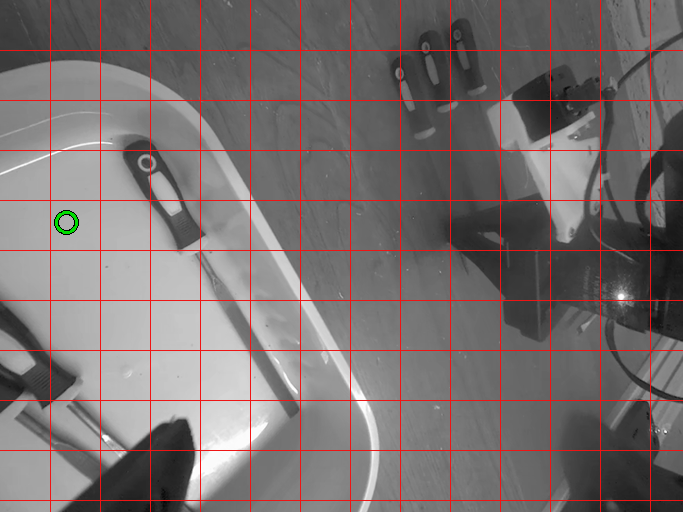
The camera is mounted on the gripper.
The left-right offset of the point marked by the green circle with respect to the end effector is 16 cm to the left.
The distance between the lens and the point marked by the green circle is 20 cm.
